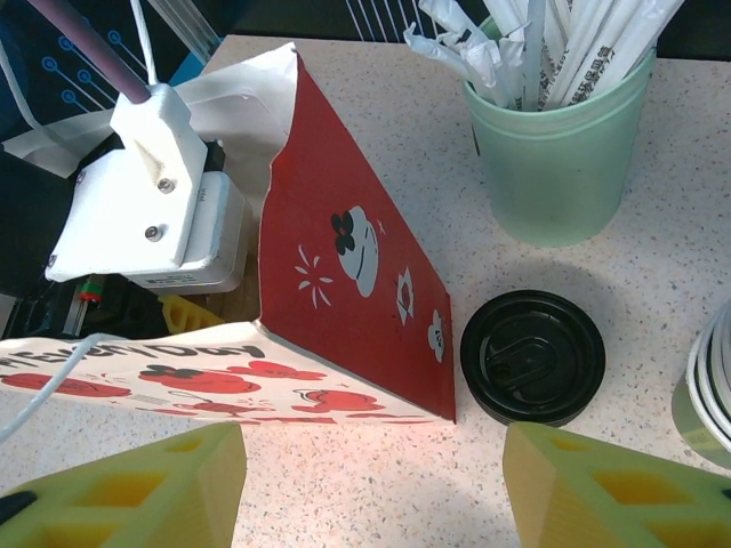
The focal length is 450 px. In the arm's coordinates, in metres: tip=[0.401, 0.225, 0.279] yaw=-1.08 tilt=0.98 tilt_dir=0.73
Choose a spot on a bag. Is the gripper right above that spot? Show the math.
Bag: pixel (344, 275)
Spot straight below the gripper: (502, 489)
Gap right in the image ~ -0.029 m
Gap up in the image ~ 0.070 m
Image right, in the arm's axes = (cos(yaw), sin(yaw)) = (cos(-1.08), sin(-1.08)) = (0.471, -0.882)
Image up, in the arm's axes = (-sin(yaw), cos(yaw)) = (0.882, 0.471)
Move = gap right * image right + gap up * image up = -0.029 * (0.471, -0.882) + 0.070 * (0.882, 0.471) = (0.048, 0.059) m
Goal = tip + move = (0.401, 0.225) + (0.048, 0.059) = (0.449, 0.284) m
Distance to move = sqrt(0.048**2 + 0.059**2) = 0.076 m
Lined up (within 0.02 m)? 0.076 >= 0.02, so no
